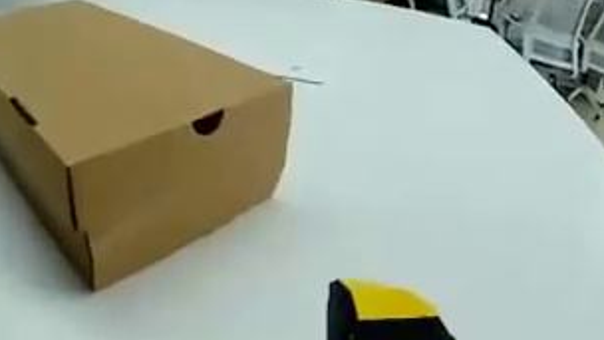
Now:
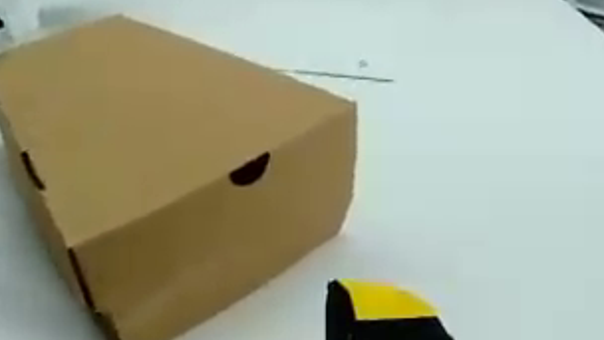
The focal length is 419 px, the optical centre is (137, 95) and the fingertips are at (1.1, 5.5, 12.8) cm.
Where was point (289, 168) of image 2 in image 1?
[236, 126]
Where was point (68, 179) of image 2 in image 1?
[57, 118]
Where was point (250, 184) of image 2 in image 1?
[207, 135]
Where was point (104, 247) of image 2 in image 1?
[91, 170]
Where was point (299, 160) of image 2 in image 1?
[243, 123]
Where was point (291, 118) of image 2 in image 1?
[239, 88]
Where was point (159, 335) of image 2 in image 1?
[123, 266]
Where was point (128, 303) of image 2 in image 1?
[103, 226]
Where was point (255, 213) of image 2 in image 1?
[205, 164]
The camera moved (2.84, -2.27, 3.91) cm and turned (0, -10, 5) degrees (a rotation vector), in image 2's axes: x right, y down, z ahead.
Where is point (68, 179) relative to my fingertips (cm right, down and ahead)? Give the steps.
Same point in image 1: (57, 118)
Lens distortion: small
Corrected for the turn = (57, 118) rotated by (0, 10, -5) degrees = (133, 121)
Shift in x = 133 − 68 = 65 px
Pixels from centre = 133 − 137 = -4 px
Depth = (focal length × move right − pixels from centre × move ahead) ÷ shift = (419 × 2.84 − (-4) × 3.91) ÷ 65 = (1189.96 − (-15.64)) ÷ 65 = 1205.6 ÷ 65 = 18.5 cm
Right of the camera = (x − centre x) × depth ÷ focal length = (68 − 137) × 18.5 ÷ 419 = -3.0 cm
Down from the camera = (y − centre y) × depth ÷ focal length = (179 − 95) × 18.5 ÷ 419 = 3.7 cm
Offset = (right, down, depth) − fingertips = (-3.0, 3.7, 18.5) − (1.1, 5.5, 12.8) = (-4.1, -1.8, 5.7) cm
Would closing now pinch that exact spot? no
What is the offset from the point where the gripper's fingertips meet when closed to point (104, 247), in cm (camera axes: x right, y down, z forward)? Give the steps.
Same point in image 1: (91, 170)
Lens distortion: too large to triangulate
Depth ≈ 14.9 cm
Right of the camera ≈ -1.2 cm
Down from the camera ≈ 5.7 cm
Offset = (right, down, depth) − fingertips = (-1.2, 5.7, 14.9) − (1.1, 5.5, 12.8) = (-2.3, 0.2, 2.1) cm
Would closing now pinch that exact spot? no
